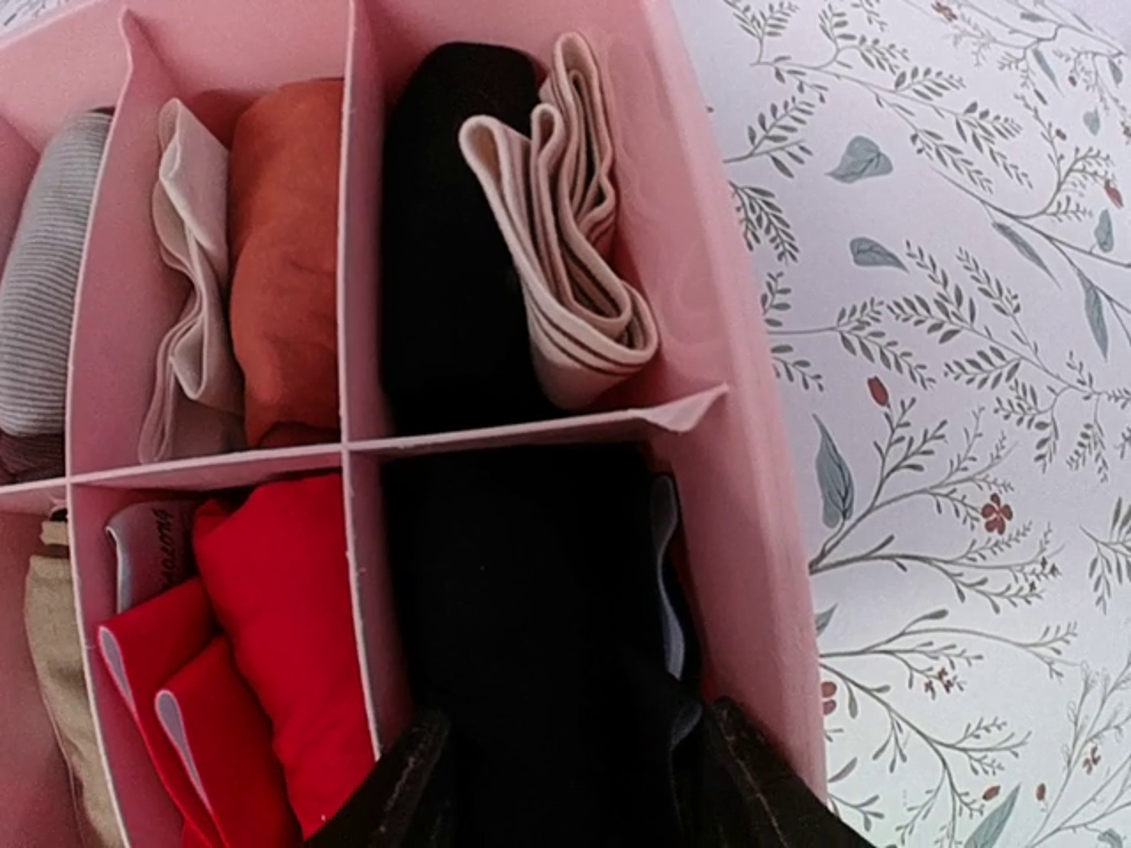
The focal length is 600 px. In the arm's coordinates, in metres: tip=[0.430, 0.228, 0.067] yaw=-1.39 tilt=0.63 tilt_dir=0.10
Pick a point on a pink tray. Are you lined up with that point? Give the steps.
Pink tray: pixel (704, 405)
Where the gripper would land if lowered straight down: (576, 726)
Error right in the image ≈ 0.019 m
Error up in the image ≈ 0.052 m
Image right, in the arm's axes = (cos(yaw), sin(yaw)) = (cos(-1.39), sin(-1.39)) = (0.180, -0.984)
Image up, in the arm's axes = (-sin(yaw), cos(yaw)) = (0.984, 0.180)
Move = error right · image right + error up · image up = 0.019 · (0.180, -0.984) + 0.052 · (0.984, 0.180) = (0.055, -0.009) m
New position = tip + move = (0.430, 0.228) + (0.055, -0.009) = (0.485, 0.219) m
Distance to move = √(0.055² + (-0.009)²) = 0.056 m
Lined up (within 0.02 m)? 0.056 ≥ 0.02, so no
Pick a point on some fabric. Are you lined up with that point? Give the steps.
Fabric: pixel (288, 136)
Where the gripper would land if lowered straight down: (576, 726)
Error right in the image ≈ -0.065 m
Error up in the image ≈ 0.126 m
Image right, in the arm's axes = (cos(yaw), sin(yaw)) = (cos(-1.39), sin(-1.39)) = (0.180, -0.984)
Image up, in the arm's axes = (-sin(yaw), cos(yaw)) = (0.984, 0.180)
Move = error right · image right + error up · image up = -0.065 · (0.180, -0.984) + 0.126 · (0.984, 0.180) = (0.112, 0.087) m
New position = tip + move = (0.430, 0.228) + (0.112, 0.087) = (0.542, 0.315) m
Distance to move = √(0.112² + 0.087²) = 0.142 m
Lined up (within 0.02 m)? 0.142 ≥ 0.02, so no
